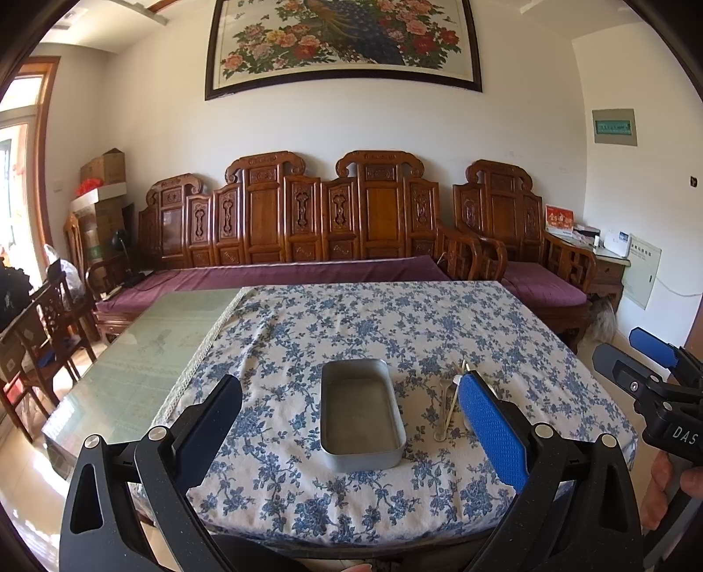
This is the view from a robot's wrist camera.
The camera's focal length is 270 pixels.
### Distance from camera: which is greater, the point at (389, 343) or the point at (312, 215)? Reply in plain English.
Of the point at (389, 343) and the point at (312, 215), the more remote from the camera is the point at (312, 215).

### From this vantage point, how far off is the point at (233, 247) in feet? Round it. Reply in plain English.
The point at (233, 247) sits 5 ft from the camera.

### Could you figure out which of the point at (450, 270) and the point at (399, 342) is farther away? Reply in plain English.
Checking the point at (450, 270) against the point at (399, 342), the farther from the camera turns out to be the point at (450, 270).

